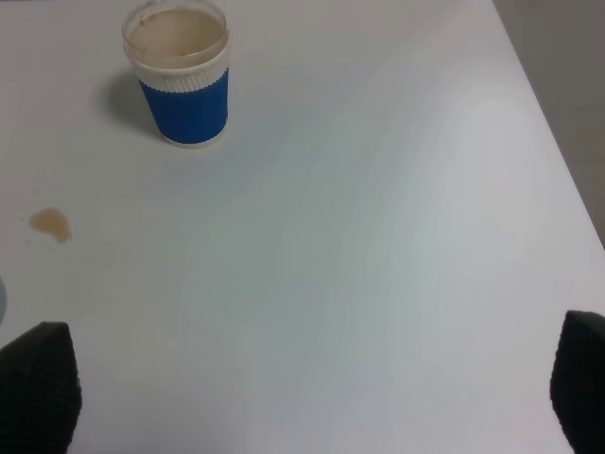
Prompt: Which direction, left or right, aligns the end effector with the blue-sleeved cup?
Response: left

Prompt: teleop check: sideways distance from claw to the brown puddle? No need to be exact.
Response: left: 18 centimetres

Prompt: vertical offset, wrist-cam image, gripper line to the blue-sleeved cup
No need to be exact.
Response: up: 2 centimetres

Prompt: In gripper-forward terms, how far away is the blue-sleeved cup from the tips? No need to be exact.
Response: 31 centimetres

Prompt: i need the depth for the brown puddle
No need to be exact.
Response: 41 centimetres

